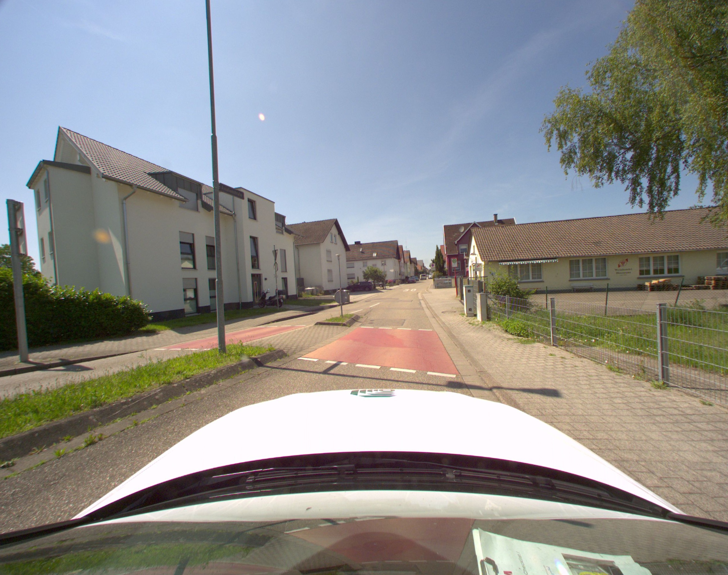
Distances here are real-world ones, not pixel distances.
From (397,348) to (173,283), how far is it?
589 inches

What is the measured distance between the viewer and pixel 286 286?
2766 centimetres

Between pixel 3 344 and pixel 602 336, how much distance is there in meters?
16.3

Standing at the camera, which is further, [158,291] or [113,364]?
[158,291]

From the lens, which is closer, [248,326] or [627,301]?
[248,326]

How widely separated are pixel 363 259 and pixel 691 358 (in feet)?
214

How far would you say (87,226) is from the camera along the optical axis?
15.2 meters

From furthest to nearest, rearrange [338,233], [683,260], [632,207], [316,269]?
[338,233] → [316,269] → [683,260] → [632,207]

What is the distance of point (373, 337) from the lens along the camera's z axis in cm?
824

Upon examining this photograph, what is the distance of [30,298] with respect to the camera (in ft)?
27.7

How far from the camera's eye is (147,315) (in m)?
10.8

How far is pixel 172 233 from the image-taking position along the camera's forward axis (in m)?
15.8

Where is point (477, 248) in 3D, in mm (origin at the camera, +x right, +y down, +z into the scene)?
(9915, -3412, 24832)

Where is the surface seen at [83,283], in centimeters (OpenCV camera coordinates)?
(-1566, -13, 1495)

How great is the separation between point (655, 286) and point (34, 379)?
31.2 m

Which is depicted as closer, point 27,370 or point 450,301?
point 27,370

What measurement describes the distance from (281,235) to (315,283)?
1047cm

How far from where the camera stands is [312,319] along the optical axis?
13376 mm

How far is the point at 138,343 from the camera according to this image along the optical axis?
920cm

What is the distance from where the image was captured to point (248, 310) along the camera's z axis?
1843 centimetres

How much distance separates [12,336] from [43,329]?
63cm

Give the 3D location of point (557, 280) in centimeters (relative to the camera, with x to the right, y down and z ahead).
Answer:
(1545, -46, 2235)

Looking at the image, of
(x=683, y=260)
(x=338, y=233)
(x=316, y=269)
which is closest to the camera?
(x=683, y=260)
